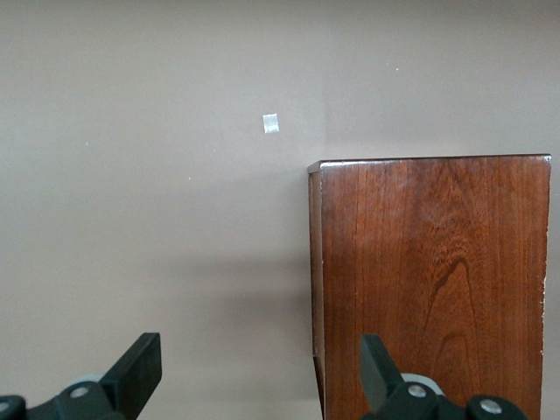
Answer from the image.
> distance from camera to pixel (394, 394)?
105 millimeters
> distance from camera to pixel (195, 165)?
575 millimeters
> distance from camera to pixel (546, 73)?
561 millimeters
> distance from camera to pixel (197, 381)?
612 millimeters
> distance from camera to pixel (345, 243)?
378 millimeters
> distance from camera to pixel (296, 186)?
579 millimeters
